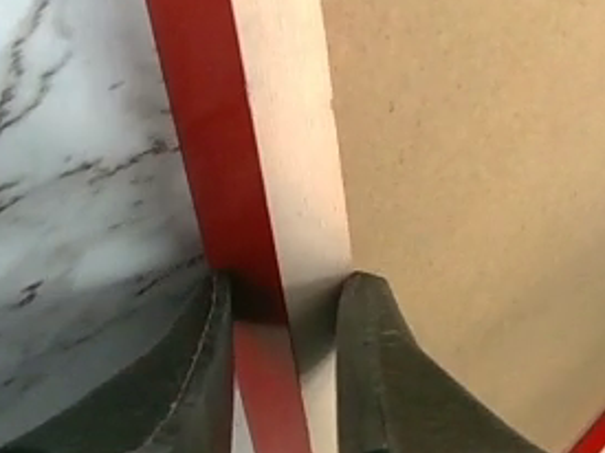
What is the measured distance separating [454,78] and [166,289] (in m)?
0.071

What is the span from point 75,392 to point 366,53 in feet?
0.243

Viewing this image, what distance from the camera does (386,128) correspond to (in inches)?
6.30

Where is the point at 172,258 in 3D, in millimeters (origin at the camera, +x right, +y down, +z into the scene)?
(-22, 5, 145)

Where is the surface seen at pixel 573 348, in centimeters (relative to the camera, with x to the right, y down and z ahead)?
(8.8, 4.0, 27.9)

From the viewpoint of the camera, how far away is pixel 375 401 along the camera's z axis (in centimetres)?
9.1

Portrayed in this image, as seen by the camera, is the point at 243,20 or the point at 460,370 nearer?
the point at 243,20

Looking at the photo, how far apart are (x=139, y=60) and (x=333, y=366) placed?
6.7 cm

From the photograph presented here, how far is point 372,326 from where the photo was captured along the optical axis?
118 mm

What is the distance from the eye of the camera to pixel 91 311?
0.137m

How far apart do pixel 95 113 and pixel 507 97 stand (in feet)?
0.324

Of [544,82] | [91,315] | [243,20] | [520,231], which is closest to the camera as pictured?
[243,20]

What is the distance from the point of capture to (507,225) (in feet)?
0.691

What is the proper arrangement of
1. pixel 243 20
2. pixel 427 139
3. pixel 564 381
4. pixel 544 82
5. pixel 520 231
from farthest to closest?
1. pixel 564 381
2. pixel 520 231
3. pixel 544 82
4. pixel 427 139
5. pixel 243 20

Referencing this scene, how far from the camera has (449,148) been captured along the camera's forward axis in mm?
179

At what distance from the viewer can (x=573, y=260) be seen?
251 millimetres

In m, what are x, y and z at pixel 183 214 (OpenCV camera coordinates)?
(-0.019, -0.002, 0.143)

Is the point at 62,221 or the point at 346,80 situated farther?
the point at 346,80

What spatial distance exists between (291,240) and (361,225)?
3.2cm

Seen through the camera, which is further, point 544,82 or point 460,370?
point 460,370

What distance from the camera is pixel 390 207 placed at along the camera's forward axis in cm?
17.1

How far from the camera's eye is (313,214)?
139mm

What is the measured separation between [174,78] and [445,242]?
8.6cm
